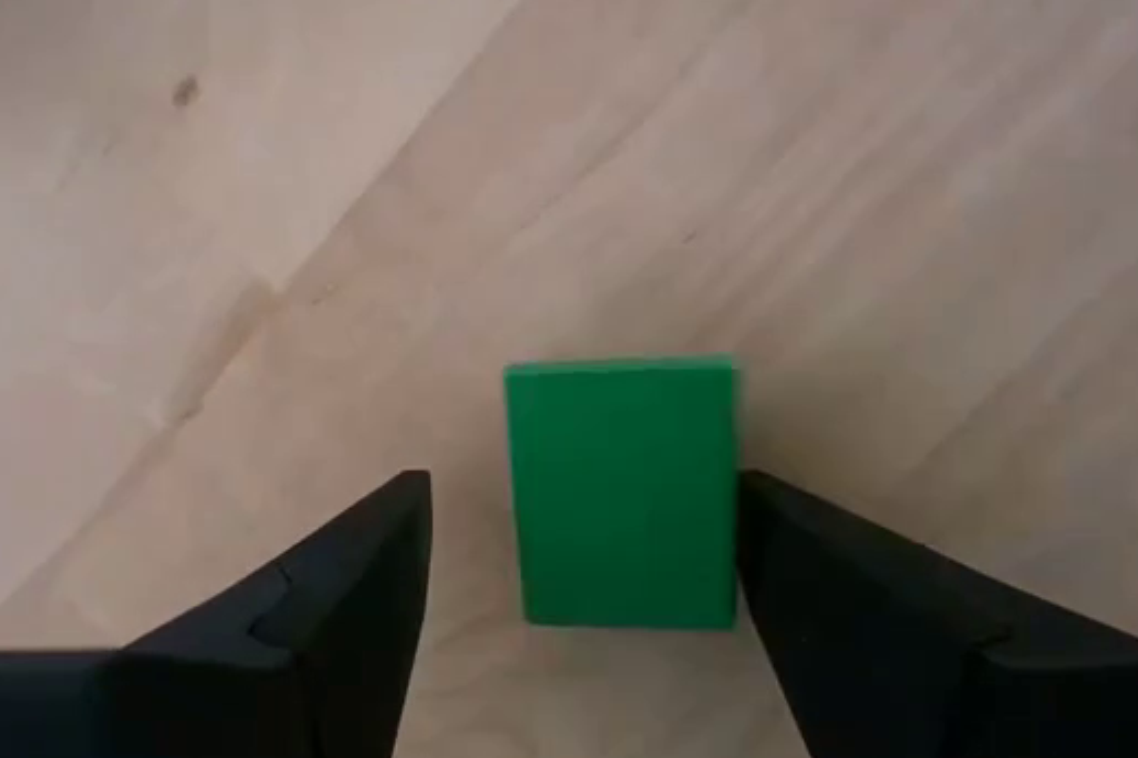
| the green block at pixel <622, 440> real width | 2.9 centimetres |
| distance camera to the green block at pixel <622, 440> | 9.5 centimetres |
